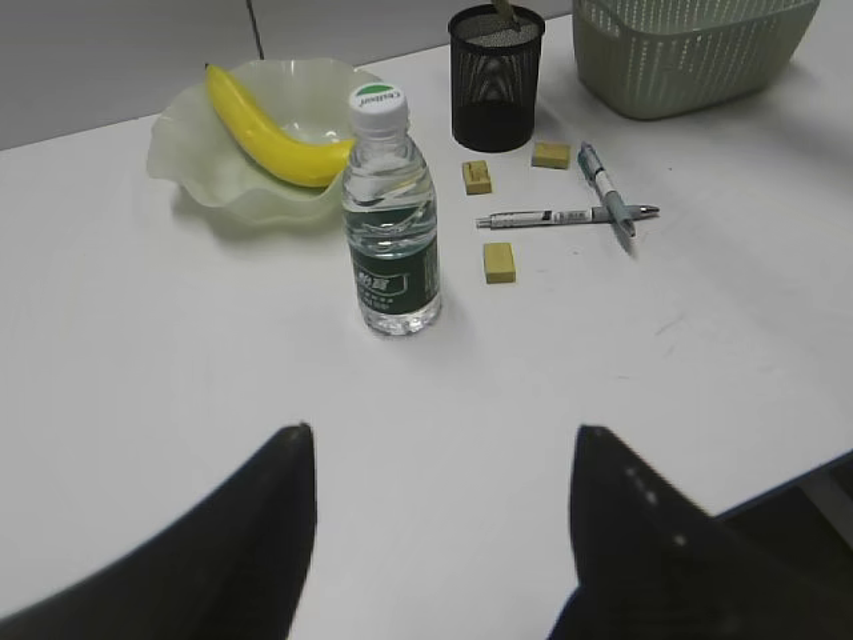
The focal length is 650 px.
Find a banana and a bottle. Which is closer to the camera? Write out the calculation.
Banana: at (300, 163), depth ≈ 54.9 cm
Bottle: at (389, 194), depth ≈ 36.6 cm
Depths: 36.6 < 54.9
Closer to the camera: bottle
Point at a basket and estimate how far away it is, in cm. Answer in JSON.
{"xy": [659, 59], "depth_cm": 56.1}
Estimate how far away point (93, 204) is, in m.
0.570
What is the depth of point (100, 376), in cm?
44.2
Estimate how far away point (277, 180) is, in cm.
58.0
